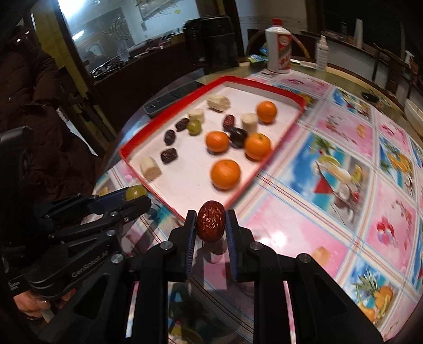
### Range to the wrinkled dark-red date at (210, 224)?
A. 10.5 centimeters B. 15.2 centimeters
A

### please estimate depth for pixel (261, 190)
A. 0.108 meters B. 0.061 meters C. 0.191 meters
C

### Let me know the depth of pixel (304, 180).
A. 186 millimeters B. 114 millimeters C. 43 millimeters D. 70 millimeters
A

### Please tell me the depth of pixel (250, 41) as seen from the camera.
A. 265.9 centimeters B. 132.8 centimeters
B

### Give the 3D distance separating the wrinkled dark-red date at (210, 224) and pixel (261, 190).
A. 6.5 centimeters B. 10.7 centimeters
B

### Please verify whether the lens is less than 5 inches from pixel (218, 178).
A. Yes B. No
B

